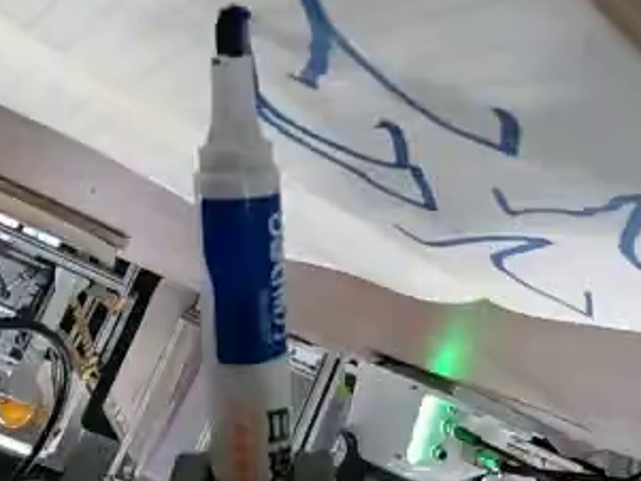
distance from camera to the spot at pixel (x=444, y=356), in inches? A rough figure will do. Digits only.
25
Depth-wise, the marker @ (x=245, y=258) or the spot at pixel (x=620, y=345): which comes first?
marker @ (x=245, y=258)
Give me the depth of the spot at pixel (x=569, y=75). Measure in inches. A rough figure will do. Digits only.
4
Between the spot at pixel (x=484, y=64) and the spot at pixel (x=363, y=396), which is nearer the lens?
spot at pixel (x=484, y=64)
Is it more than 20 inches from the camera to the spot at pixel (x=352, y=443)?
Yes
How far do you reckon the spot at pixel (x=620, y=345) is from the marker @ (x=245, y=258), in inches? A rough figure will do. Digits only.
8
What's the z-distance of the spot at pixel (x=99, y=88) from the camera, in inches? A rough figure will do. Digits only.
8
